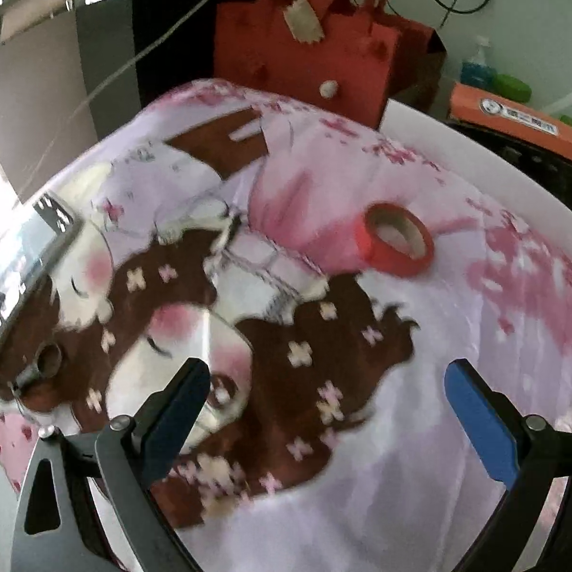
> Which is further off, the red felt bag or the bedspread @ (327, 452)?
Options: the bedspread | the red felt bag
the red felt bag
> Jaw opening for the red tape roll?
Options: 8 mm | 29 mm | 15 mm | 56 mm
56 mm
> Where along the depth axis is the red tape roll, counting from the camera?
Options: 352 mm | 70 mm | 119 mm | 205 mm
205 mm
